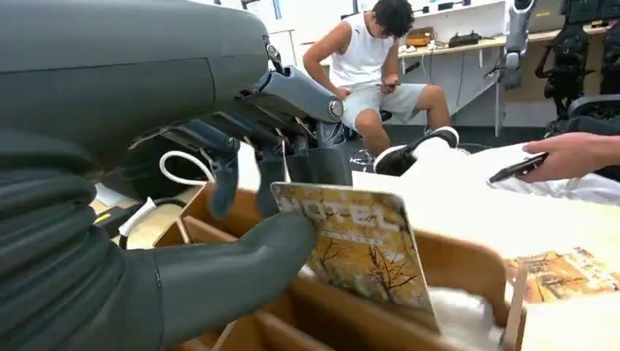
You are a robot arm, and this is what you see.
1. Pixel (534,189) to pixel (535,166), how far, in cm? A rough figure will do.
6 centimeters
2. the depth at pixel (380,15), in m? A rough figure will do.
1.50 meters
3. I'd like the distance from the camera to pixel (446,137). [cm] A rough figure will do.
85 centimeters
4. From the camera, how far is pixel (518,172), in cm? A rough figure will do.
62 centimeters
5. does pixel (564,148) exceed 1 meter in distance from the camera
No
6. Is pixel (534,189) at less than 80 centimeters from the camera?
Yes
